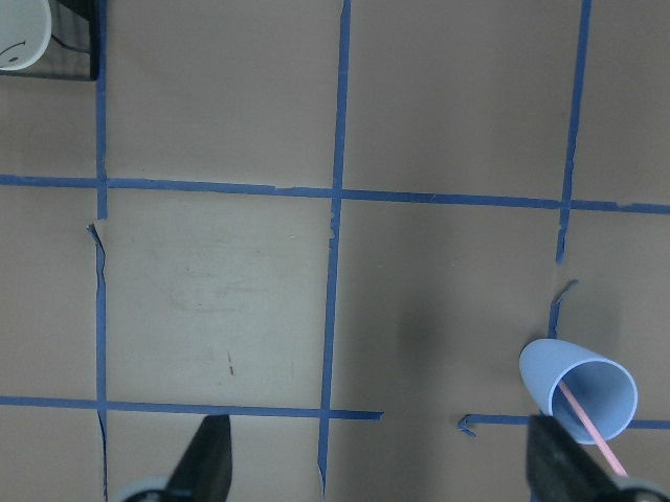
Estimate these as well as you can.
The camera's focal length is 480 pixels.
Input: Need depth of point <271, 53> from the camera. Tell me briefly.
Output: About 48.7 cm from the camera.
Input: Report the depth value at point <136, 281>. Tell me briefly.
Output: Estimated at 51.1 cm.
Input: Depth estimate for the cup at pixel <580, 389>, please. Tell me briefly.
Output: The depth is 49.7 cm.
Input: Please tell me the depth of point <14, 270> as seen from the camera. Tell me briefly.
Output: 50.6 cm from the camera.
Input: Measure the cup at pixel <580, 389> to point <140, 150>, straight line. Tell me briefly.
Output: About 51.4 cm.
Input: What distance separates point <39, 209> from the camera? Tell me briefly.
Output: 50.0 cm or so.
